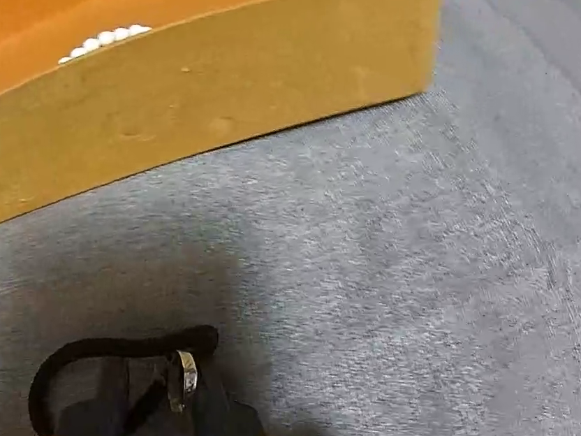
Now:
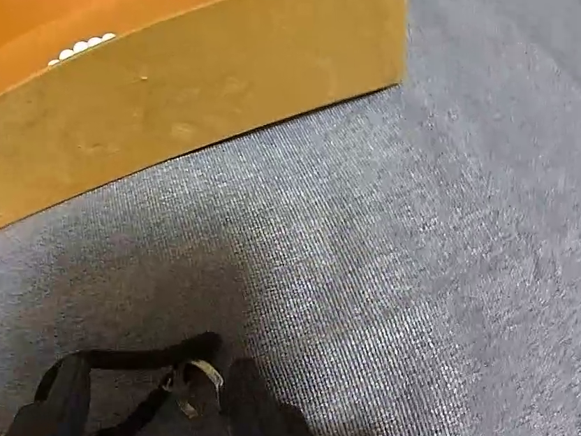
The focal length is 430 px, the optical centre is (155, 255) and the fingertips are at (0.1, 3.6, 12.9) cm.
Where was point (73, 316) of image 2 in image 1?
[101, 307]
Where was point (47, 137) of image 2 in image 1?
[75, 124]
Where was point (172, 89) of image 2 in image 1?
[208, 83]
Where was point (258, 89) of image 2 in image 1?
[291, 89]
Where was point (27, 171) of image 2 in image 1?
[53, 158]
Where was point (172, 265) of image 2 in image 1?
[203, 258]
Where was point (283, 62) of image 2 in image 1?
[321, 65]
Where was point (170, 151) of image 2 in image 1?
[201, 144]
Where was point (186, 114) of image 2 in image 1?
[220, 109]
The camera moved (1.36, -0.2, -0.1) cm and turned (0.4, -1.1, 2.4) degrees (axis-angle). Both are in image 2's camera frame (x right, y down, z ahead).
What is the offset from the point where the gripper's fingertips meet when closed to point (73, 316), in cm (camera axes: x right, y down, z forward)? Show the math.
Match in image 1: (101, 307)
Lens distortion: small
Corrected for the turn = (101, 307) rotated by (-0.4, 1.1, -2.4) degrees = (112, 312)
Disparity in x = 112 − 73 = 39 px
Pixels from centre = 112 − 155 = -43 px
Depth = (focal length × move right − pixels from centre × move ahead) ÷ disparity = (430 × 1.36 − (-43) × (-0.1)) ÷ 39 = (584.8 − 4.3) ÷ 39 = 580.5 ÷ 39 = 14.9 cm
Right of the camera = (x − centre x) × depth ÷ focal length = (73 − 155) × 14.9 ÷ 430 = -2.8 cm
Down from the camera = (y − centre y) × depth ÷ focal length = (316 − 255) × 14.9 ÷ 430 = 2.1 cm
From the fingertips = (right, down, depth) − fingertips = (-2.8, 2.1, 14.9) − (0.1, 3.6, 12.9) = (-2.9, -1.5, 2.0) cm
Would the fingertips close on that exact spot? no
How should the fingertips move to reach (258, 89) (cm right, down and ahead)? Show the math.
Match in image 1: (291, 89)
Lens distortion: too large to triangulate
Depth by eye ≈ 14.7 cm
Right of the camera ≈ 3.8 cm
Down from the camera ≈ -6.1 cm
From the fingertips = (right, down, depth) − fingertips = (3.8, -6.1, 14.7) − (0.1, 3.6, 12.9) = (3.7, -9.7, 1.8) cm
Would the fingertips close on that exact spot? no
